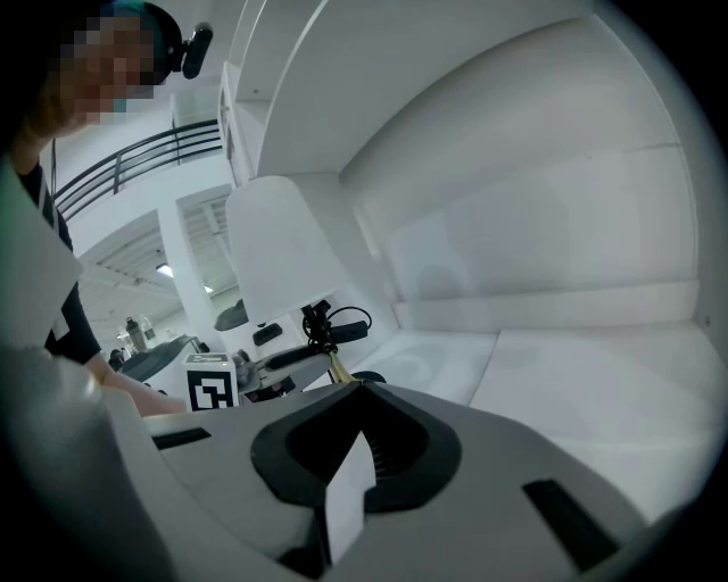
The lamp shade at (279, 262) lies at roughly 178 mm from the camera.
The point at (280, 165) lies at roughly 304 mm from the camera.
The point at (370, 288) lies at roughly 466 mm from the camera.
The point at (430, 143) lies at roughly 259 mm from the camera.
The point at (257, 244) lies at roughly 174 mm from the camera.
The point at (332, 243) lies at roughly 409 mm from the camera.
